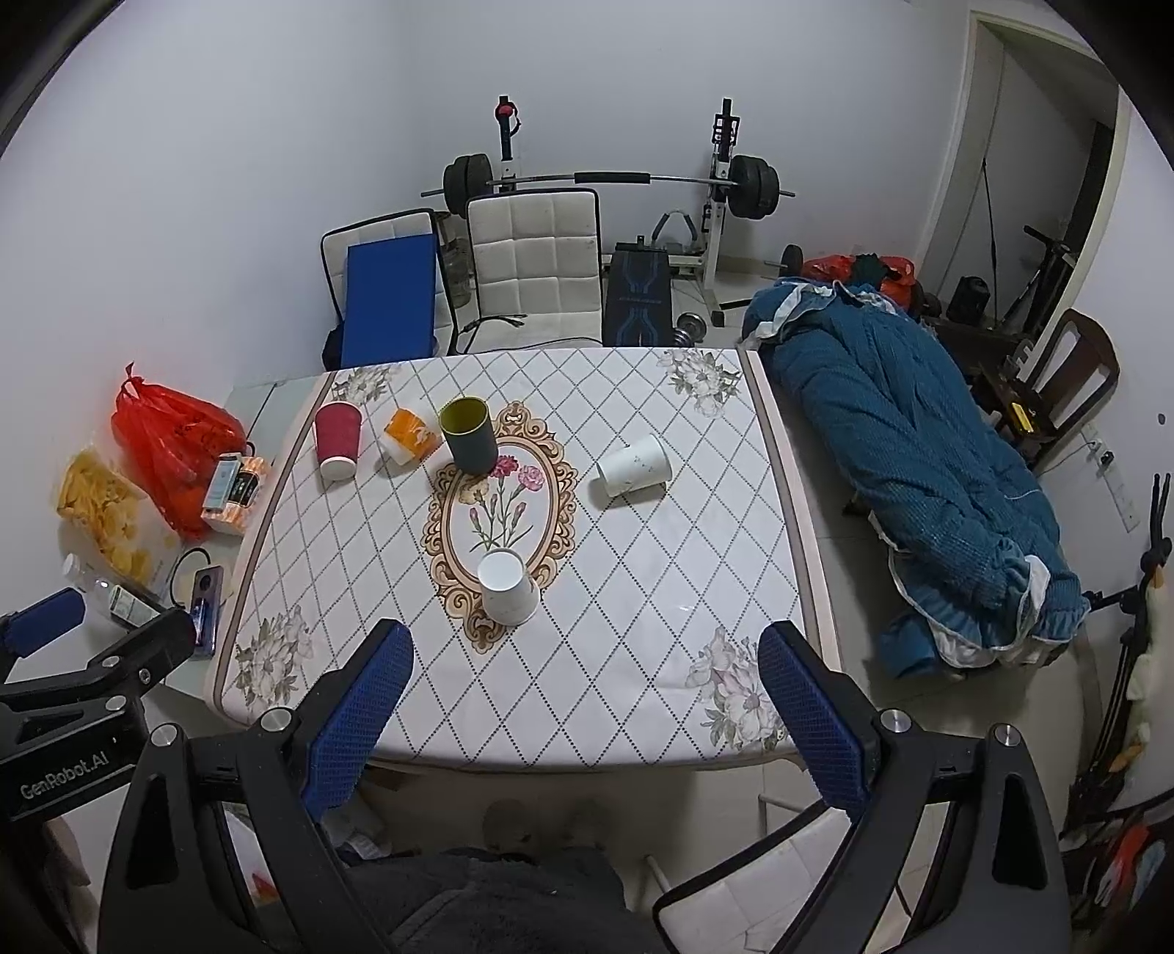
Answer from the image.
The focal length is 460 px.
If the image were rotated by 180 degrees, would the red paper cup at pixel (336, 422) lie to the left or right of the white paper cup at pixel (642, 465)?
A: left
B: right
=> B: right
Turn this photo 90° to the right: does the white paper cup at pixel (642, 465) end up below or above the red paper cup at pixel (336, 422)?
A: below
B: above
=> A: below
